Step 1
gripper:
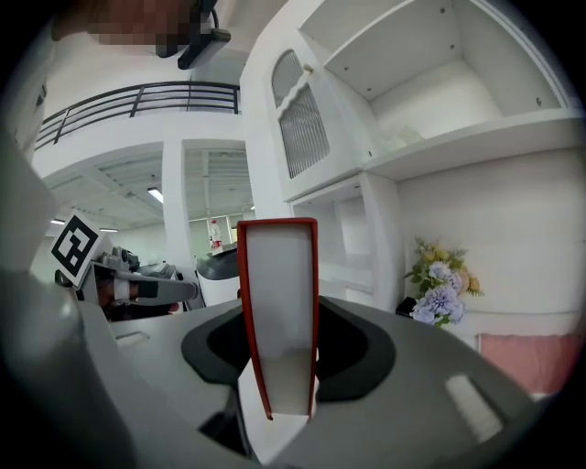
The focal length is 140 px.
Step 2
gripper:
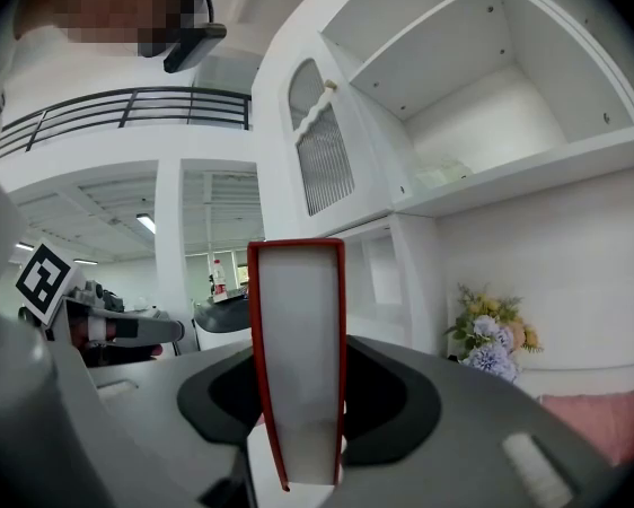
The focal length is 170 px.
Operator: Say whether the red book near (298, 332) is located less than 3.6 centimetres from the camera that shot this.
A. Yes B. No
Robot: B
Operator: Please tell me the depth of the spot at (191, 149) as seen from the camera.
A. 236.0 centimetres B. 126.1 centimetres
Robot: B
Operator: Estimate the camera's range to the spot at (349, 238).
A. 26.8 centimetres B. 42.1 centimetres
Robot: B
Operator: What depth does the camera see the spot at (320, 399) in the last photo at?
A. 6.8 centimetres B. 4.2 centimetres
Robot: A
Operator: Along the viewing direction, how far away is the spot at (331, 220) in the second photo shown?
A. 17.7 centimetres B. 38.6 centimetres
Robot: B
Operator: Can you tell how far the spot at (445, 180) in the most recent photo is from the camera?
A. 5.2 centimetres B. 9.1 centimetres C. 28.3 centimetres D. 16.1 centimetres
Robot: C
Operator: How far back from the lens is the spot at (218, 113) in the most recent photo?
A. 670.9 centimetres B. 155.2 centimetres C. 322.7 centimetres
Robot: B
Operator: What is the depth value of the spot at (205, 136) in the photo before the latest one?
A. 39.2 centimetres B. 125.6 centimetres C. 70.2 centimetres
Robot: B
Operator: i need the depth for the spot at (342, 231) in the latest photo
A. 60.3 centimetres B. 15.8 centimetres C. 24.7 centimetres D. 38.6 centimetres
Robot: D
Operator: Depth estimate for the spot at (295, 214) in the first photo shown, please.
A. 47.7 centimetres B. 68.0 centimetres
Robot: A
